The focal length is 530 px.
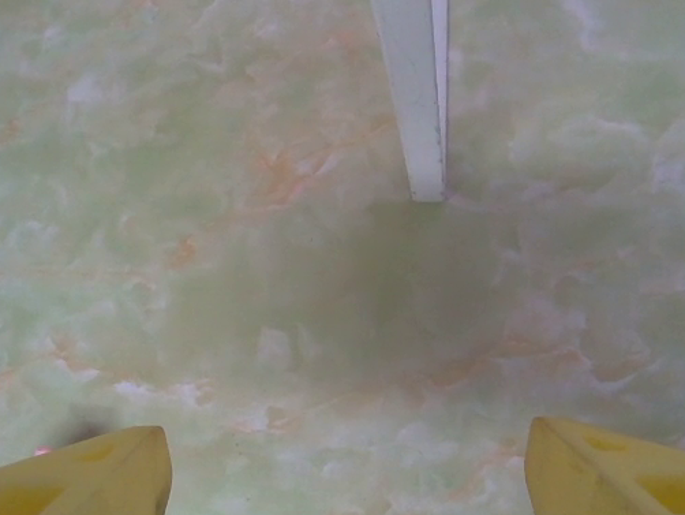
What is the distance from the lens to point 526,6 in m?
0.225

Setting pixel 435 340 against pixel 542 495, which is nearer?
pixel 542 495

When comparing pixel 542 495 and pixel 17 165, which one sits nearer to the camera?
pixel 542 495

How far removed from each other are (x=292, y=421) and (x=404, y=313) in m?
0.056

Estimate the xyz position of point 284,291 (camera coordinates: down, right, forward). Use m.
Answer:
(0.013, -0.023, 0.207)

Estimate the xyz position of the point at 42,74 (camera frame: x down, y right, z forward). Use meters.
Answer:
(-0.094, -0.153, 0.265)

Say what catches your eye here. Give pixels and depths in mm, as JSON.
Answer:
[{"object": "white shelf leg", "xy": [405, 60], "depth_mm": 121}]

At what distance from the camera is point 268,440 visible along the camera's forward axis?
192 mm

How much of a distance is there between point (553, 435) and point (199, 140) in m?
0.197

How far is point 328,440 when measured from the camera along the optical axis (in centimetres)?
18.8

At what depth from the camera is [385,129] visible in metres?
0.220

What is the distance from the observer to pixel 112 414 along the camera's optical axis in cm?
20.5

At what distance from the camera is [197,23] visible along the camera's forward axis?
0.840 ft

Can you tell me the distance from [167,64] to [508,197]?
0.560 feet

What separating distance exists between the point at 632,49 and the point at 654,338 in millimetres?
116

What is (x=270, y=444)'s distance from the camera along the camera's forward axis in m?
0.191

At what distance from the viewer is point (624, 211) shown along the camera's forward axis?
0.192m

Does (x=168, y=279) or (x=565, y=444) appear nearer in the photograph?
(x=565, y=444)
